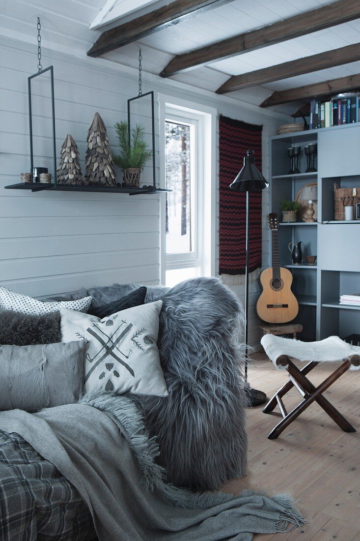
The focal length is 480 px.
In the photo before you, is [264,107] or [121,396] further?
[264,107]

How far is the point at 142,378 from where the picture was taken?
2.06 meters

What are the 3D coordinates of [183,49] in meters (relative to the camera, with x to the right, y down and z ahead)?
(0.03, -1.52, 3.29)

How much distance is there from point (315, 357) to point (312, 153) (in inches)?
94.3

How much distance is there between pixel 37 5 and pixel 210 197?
6.31 ft

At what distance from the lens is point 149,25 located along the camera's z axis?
103 inches

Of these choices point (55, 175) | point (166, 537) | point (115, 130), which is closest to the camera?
point (166, 537)

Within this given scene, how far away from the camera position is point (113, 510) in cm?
166

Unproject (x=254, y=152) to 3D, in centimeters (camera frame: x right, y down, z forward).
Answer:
(69, -109, 444)

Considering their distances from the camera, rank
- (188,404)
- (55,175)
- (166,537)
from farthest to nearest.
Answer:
(55,175)
(188,404)
(166,537)

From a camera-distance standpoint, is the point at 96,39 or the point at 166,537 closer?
the point at 166,537

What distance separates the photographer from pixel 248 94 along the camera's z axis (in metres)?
4.27

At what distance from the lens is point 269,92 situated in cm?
438

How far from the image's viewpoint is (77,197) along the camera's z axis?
2996mm

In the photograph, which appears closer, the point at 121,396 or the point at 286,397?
the point at 121,396

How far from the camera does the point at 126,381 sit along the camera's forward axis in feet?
6.72

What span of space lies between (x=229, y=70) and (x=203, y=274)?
1647 mm

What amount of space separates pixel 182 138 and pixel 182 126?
0.10 metres

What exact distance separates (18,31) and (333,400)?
2.96 meters

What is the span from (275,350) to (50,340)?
124cm

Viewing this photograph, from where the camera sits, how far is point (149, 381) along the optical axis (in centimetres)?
206

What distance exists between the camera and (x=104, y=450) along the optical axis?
173 cm

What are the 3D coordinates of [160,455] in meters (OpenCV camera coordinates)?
(-0.08, 0.79, 2.06)
